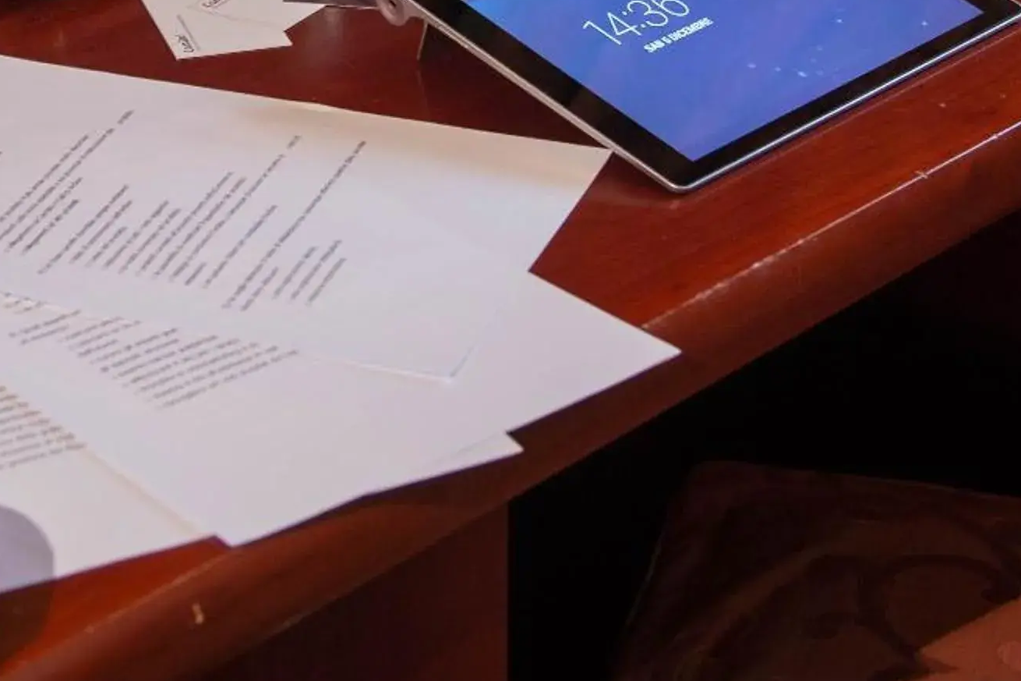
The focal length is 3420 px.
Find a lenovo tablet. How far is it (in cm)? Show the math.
Position in the image: (705, 8)
Opposite edges: (387, 13), (1014, 4)
Size in pixels = sqrt((1014 - 387)**2 + (13 - 4)**2) = 627 px
Real size ~ 25.8 cm
Distance from the camera = focal length * real size / size in pixels = 3420 * 25.8 / 627 = 140.7 cm
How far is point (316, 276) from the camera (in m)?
1.265
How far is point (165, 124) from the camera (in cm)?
136.9
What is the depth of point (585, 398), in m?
1.203
